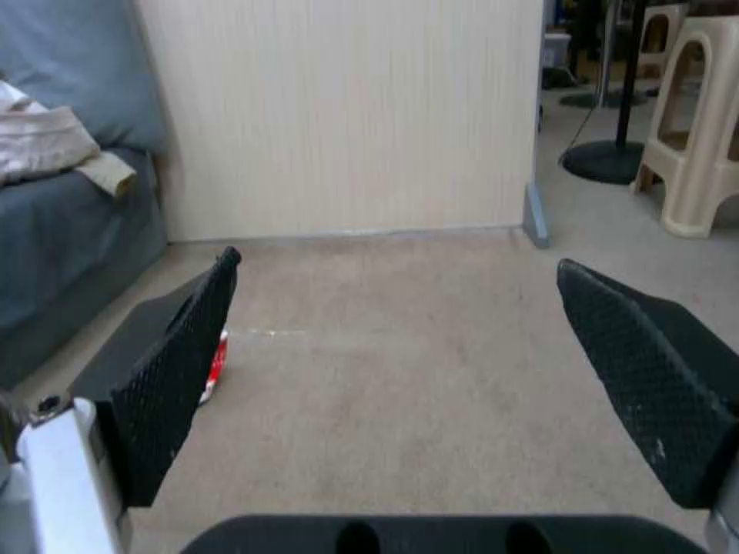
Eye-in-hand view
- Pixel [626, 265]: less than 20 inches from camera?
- No.
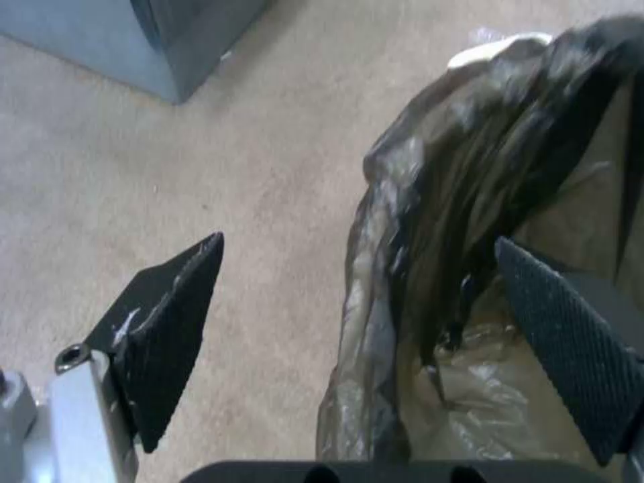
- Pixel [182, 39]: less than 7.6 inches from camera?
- No.
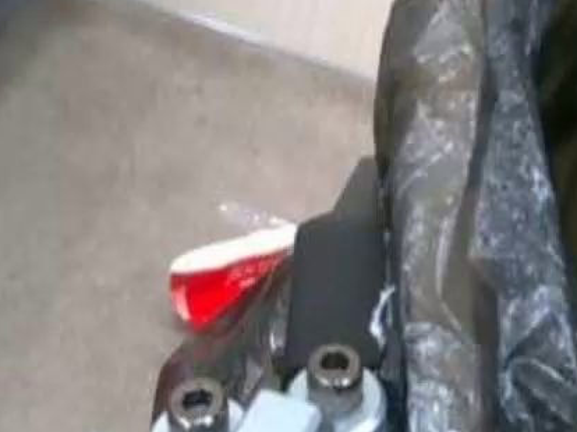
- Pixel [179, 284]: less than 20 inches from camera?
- No.
